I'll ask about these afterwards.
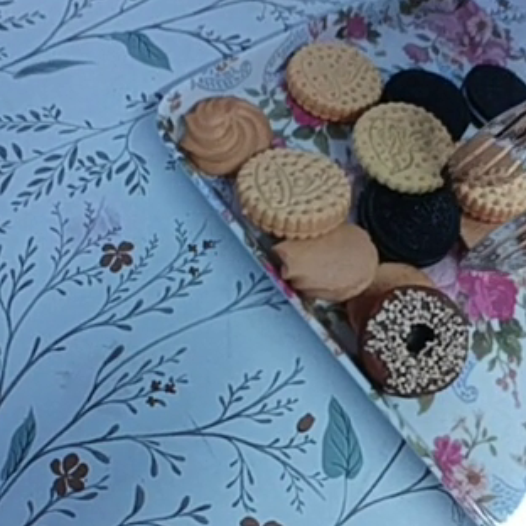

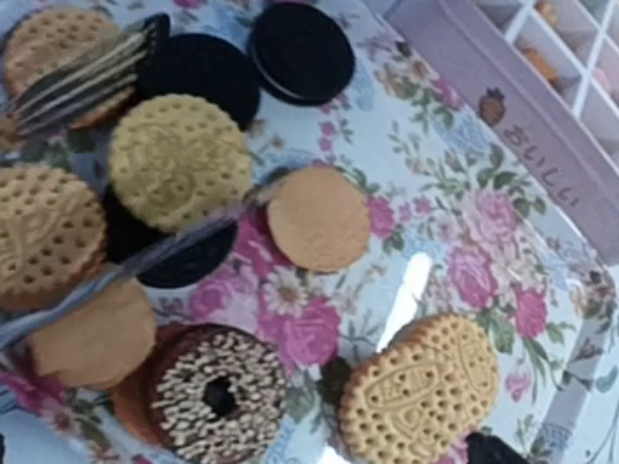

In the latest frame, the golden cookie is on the left.
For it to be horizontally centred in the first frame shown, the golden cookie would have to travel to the left.
